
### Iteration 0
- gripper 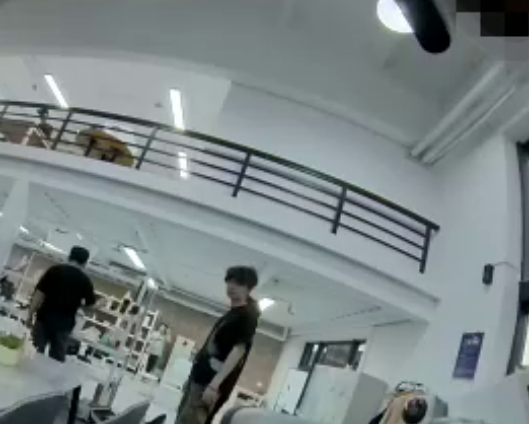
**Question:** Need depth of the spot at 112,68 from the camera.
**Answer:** I'd estimate 4.70 m.

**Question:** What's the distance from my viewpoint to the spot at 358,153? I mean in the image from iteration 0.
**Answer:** Around 4.64 m.

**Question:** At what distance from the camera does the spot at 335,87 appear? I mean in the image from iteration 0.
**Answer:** I'd estimate 4.52 m.


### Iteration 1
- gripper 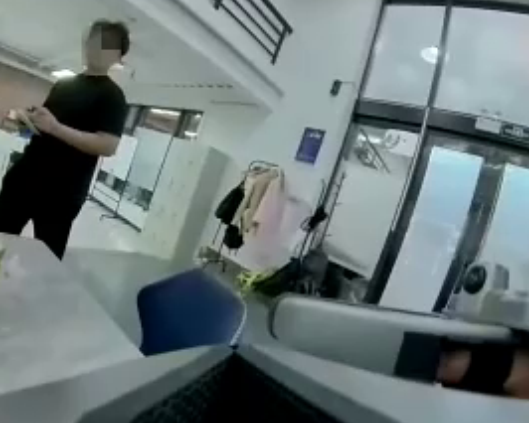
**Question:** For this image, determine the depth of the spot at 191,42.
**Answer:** Depth: 2.78 m.

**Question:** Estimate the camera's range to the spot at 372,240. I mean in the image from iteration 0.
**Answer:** About 4.03 m from the camera.

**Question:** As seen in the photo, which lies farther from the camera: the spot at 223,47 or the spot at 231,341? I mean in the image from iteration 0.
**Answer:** That's the spot at 223,47.

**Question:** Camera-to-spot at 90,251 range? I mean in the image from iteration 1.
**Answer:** Its depth is about 3.09 m.

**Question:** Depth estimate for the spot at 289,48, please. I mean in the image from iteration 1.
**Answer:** It's roughly 4.05 m from the lens.

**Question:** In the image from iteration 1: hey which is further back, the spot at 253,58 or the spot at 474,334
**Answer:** That would be the spot at 253,58.

